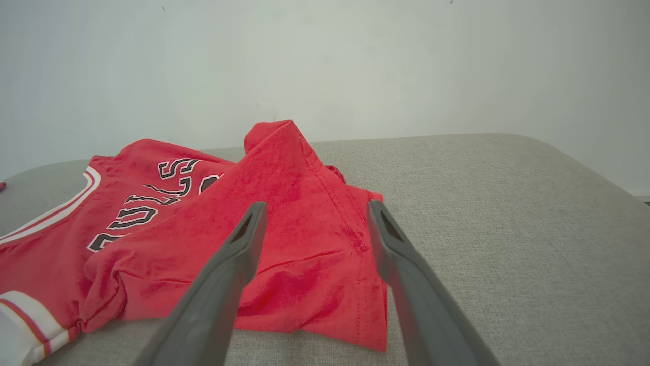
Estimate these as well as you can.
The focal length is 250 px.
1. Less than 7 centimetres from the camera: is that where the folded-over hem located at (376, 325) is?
no
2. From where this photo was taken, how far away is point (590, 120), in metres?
0.541
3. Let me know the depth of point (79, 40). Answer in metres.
0.524
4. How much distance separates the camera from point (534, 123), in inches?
22.0
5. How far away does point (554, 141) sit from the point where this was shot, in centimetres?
57.4
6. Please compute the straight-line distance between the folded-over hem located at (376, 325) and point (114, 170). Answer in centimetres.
38.8
